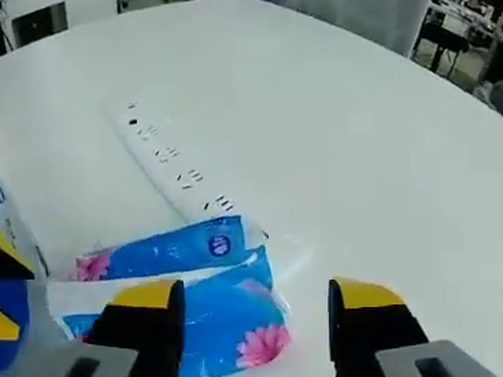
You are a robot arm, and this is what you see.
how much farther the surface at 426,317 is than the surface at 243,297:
1.4 inches
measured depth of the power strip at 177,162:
11.3 inches
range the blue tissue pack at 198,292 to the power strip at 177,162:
6.5 inches
